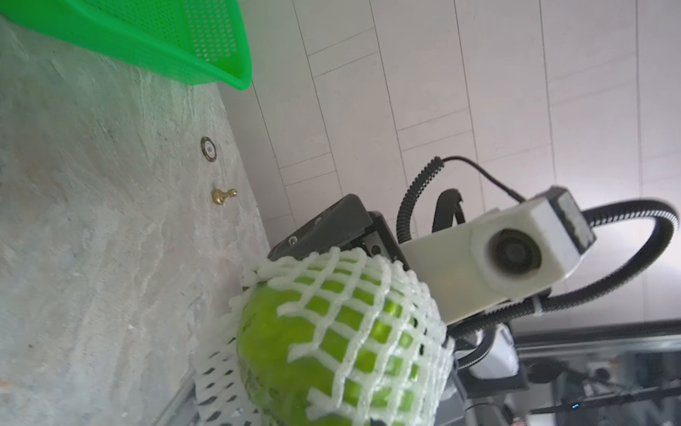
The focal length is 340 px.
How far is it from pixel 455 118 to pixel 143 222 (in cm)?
54.2

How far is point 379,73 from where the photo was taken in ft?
2.14

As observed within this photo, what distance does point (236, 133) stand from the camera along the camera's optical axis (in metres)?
0.72

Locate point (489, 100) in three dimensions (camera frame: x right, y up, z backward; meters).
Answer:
(0.254, 0.179, -0.639)

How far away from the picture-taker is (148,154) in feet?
1.38

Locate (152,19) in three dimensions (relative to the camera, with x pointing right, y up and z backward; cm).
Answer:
(-27.2, 25.9, -48.2)

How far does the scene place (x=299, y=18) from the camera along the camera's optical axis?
0.65 m

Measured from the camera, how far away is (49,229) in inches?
11.08

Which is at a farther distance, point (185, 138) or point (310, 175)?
point (310, 175)

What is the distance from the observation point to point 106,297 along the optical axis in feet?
1.05

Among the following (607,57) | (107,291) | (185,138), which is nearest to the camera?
(107,291)

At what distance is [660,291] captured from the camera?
67.5 cm

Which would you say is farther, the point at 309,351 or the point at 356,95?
the point at 356,95

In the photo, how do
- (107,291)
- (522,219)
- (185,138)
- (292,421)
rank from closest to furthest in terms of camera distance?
(292,421), (522,219), (107,291), (185,138)

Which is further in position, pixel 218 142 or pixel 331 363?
pixel 218 142

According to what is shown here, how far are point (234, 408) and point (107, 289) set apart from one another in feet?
0.92

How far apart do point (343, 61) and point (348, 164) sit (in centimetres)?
17.8

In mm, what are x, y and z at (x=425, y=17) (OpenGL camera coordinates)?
(137, 305, -618)

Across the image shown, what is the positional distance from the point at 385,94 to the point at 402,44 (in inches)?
3.11

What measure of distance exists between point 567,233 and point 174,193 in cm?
44.2

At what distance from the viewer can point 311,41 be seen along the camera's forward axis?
0.65 m

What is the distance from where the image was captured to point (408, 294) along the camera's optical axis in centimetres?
13.1

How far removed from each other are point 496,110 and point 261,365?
642 mm
